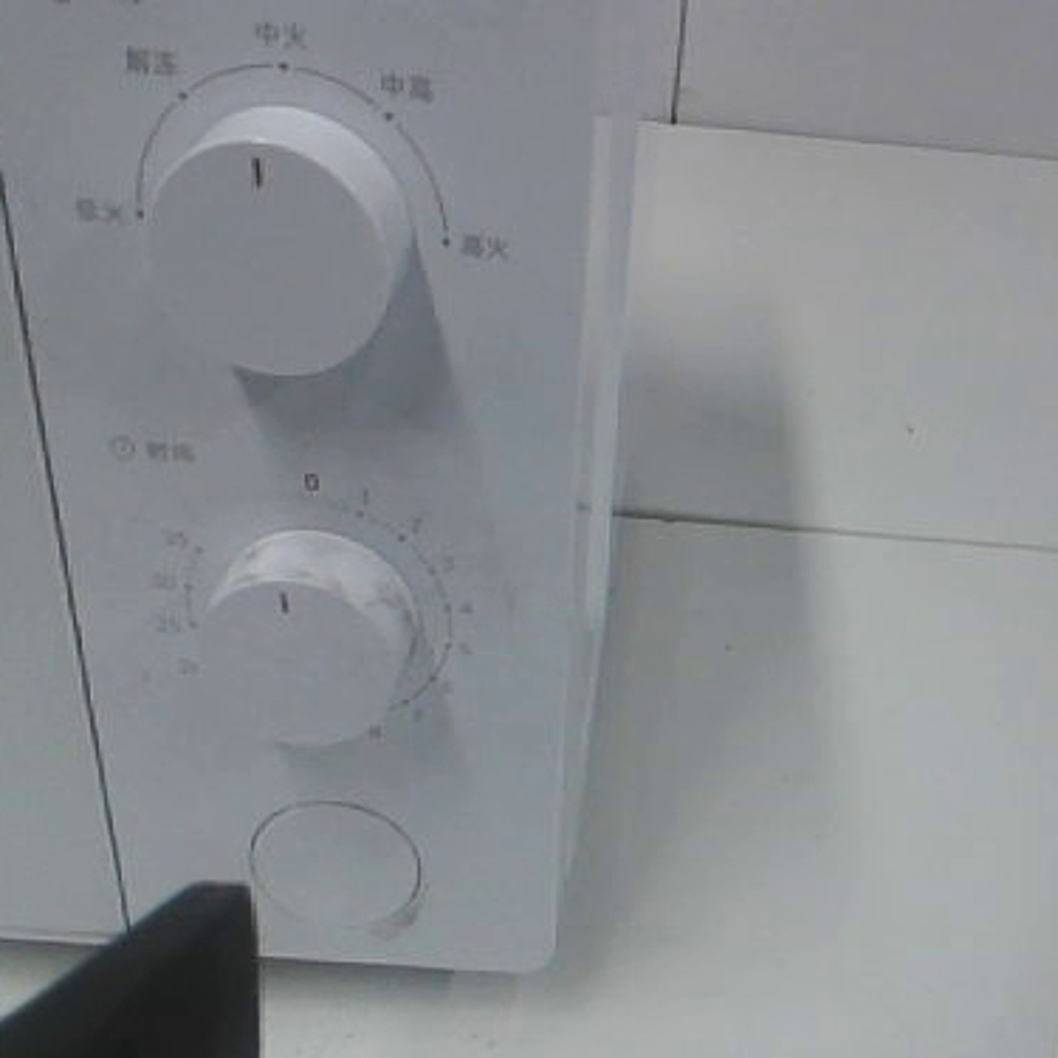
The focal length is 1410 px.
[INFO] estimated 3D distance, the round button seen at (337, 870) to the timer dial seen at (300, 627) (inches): 2.8
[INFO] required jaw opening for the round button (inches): 1.4
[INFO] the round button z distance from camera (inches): 11.8
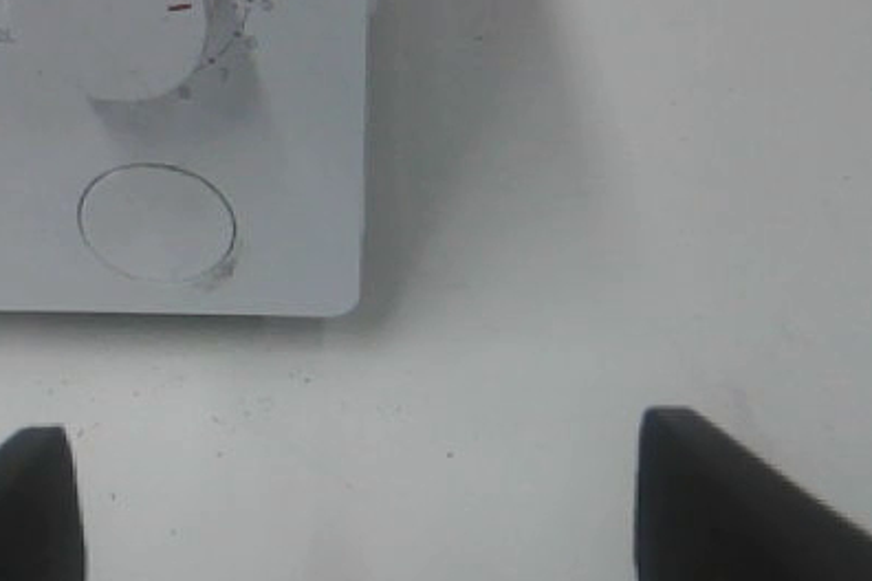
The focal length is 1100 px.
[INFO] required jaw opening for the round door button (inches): 1.4
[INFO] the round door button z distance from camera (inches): 9.8
